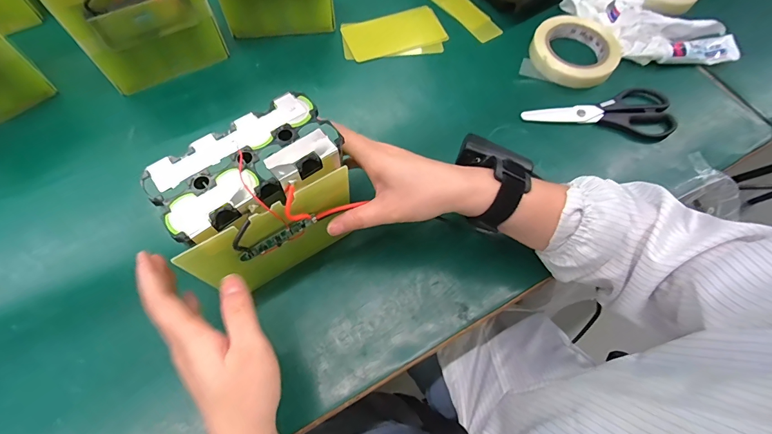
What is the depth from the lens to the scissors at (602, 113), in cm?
47.9
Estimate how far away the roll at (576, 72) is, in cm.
52.0
